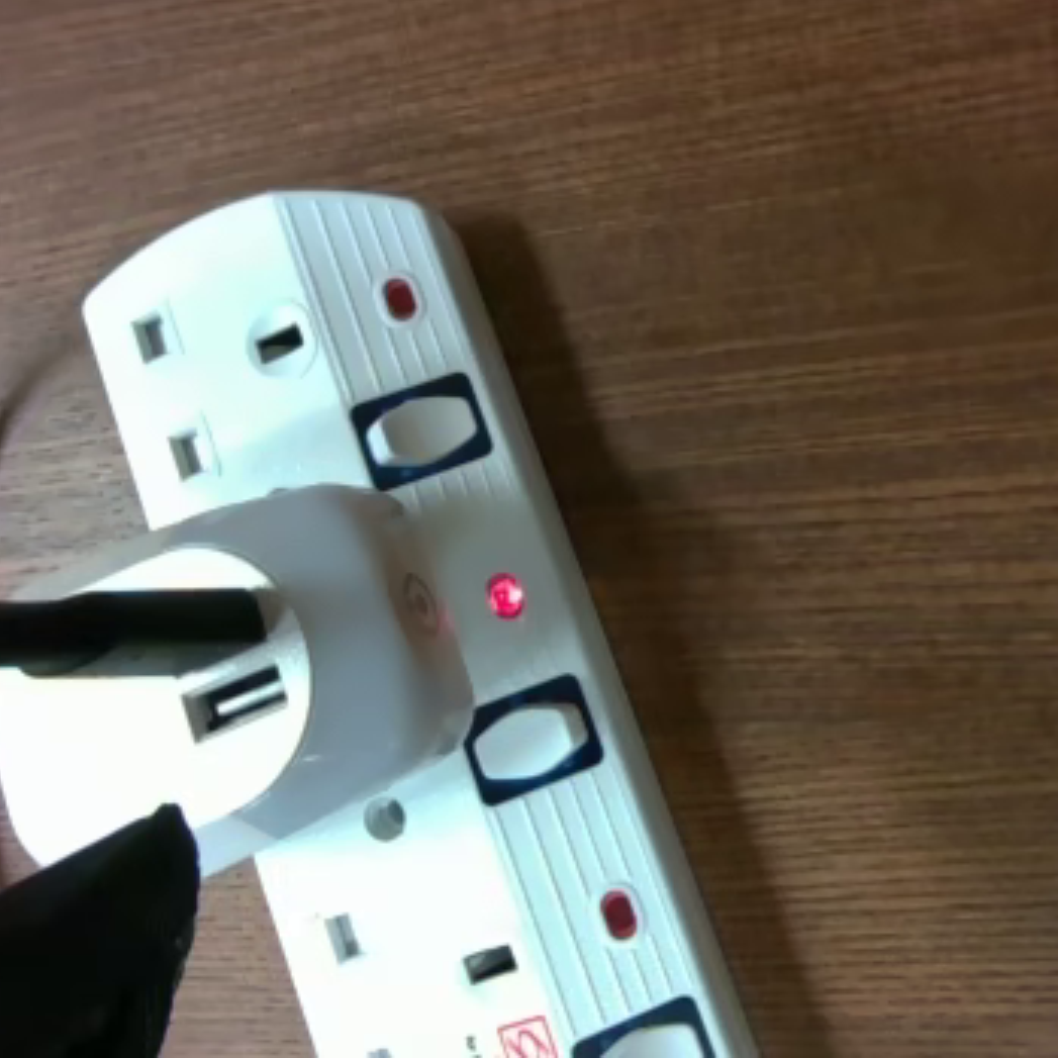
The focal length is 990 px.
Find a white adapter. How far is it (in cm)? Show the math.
Pixel: (265, 738)
Edge pixels: (0, 770), (437, 606)
Apparent size = sqrt((437 - 0)^2 + (770 - 606)^2) = 467 px
Physical size ≈ 6.4 cm
Distance from the camera = focal length * physical size / apparent size = 990 * 6.4 / 467 = 13.6 cm
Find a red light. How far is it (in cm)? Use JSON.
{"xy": [507, 589], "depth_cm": 16.5}
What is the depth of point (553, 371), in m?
0.18
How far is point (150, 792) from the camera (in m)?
0.13
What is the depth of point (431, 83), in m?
0.19
